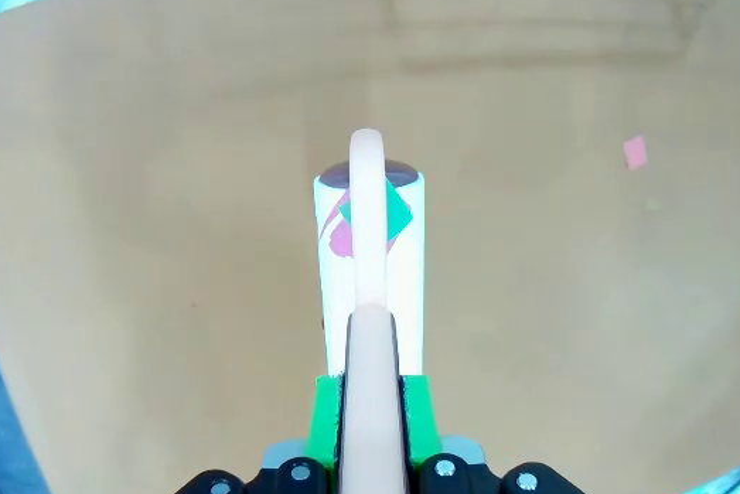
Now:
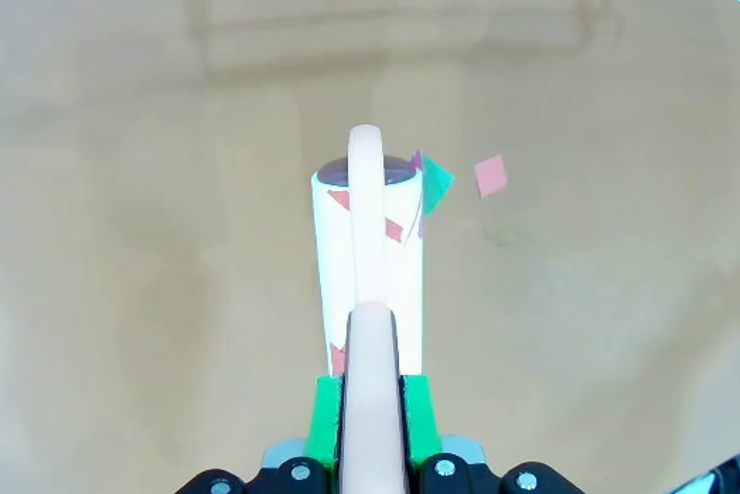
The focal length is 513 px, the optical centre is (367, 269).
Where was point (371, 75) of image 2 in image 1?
[531, 70]
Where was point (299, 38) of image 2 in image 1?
[474, 37]
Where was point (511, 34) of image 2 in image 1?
[631, 38]
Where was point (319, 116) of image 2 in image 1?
[492, 102]
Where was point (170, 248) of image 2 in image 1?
hidden
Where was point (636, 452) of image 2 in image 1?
[733, 413]
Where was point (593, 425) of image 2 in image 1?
[700, 383]
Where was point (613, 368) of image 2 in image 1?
[716, 329]
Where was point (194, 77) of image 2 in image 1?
[390, 65]
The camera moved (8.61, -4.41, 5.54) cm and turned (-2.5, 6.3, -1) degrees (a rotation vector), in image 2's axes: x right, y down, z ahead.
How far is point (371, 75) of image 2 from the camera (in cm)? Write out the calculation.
Same point in image 1: (531, 70)
Lens distortion: too large to triangulate
Depth ≈ 31.2 cm
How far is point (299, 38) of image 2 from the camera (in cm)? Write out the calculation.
Same point in image 1: (474, 37)
Lens distortion: too large to triangulate
Depth ≈ 29.5 cm
